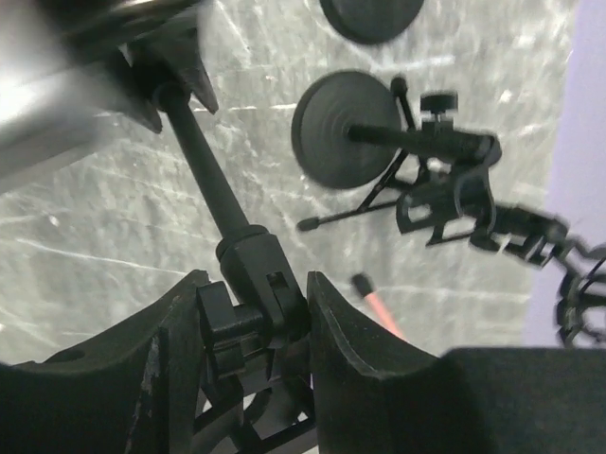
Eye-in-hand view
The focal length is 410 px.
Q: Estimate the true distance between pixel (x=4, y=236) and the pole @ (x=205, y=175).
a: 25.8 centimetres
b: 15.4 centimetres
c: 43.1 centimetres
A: a
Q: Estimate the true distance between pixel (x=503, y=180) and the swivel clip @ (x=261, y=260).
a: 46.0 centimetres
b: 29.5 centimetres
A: a
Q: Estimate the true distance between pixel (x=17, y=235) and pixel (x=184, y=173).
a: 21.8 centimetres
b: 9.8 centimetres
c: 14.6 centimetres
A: c
